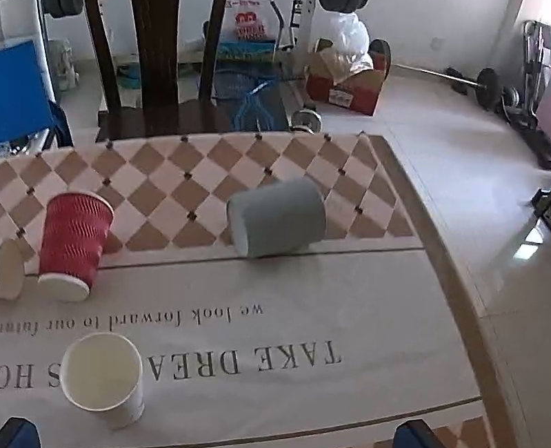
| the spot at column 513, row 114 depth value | 261 centimetres. |
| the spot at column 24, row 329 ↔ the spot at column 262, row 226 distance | 31 centimetres. |
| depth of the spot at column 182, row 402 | 40 centimetres. |
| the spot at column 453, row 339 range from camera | 50 centimetres. |
